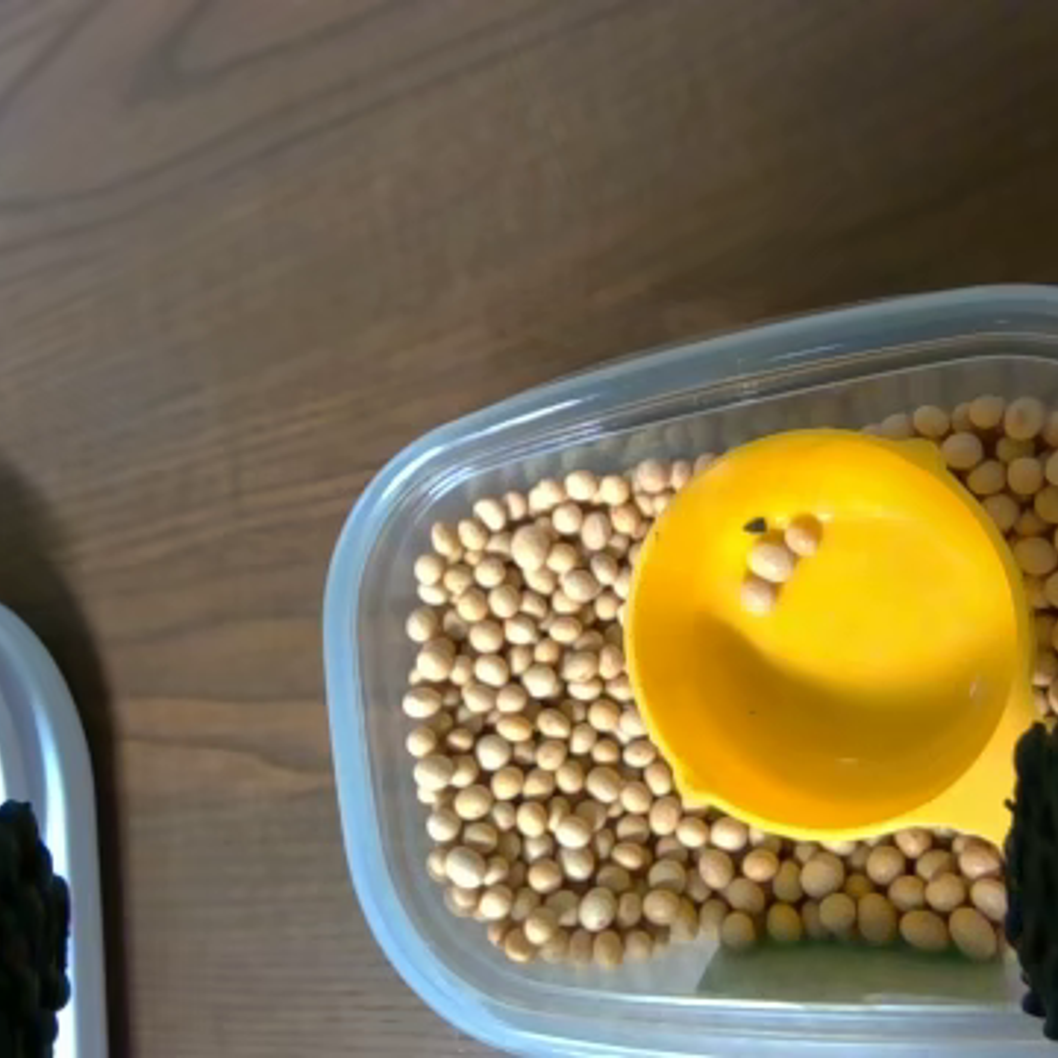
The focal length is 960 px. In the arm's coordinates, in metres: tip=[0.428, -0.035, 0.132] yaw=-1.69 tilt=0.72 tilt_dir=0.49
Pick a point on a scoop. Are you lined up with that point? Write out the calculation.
Scoop: at (841, 703)
Going straight down, the gripper lands at: (698, 787)
Error right in the image ≈ 0.022 m
Error up in the image ≈ 0.014 m
Image right, in the arm's axes = (cos(yaw), sin(yaw)) = (cos(-1.69), sin(-1.69)) = (-0.119, -0.993)
Image up, in the arm's axes = (-sin(yaw), cos(yaw)) = (0.993, -0.119)
Move = error right · image right + error up · image up = 0.022 · (-0.119, -0.993) + 0.014 · (0.993, -0.119) = (0.011, -0.024) m
Target = tip + move = (0.428, -0.035) + (0.011, -0.024) = (0.439, -0.059) m
Distance to move = √(0.011² + (-0.024)²) = 0.026 m
Lined up (within 0.02 m)? 0.026 ≥ 0.02, so no
